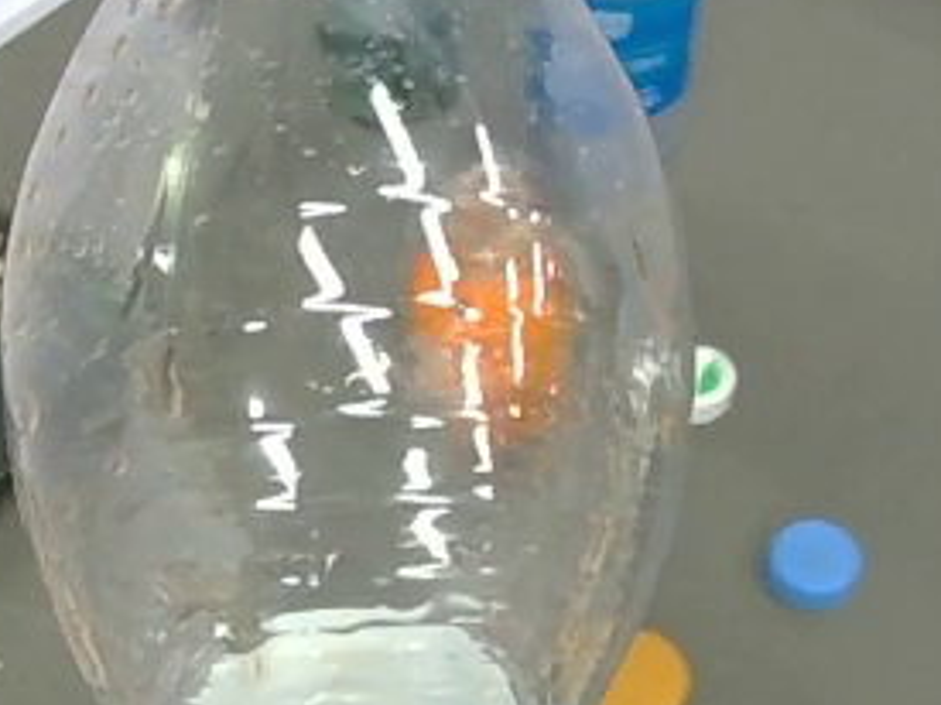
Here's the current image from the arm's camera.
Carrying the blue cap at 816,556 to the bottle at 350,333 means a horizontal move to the left in the frame.
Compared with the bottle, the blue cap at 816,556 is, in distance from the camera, farther.
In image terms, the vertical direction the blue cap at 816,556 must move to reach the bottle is up.
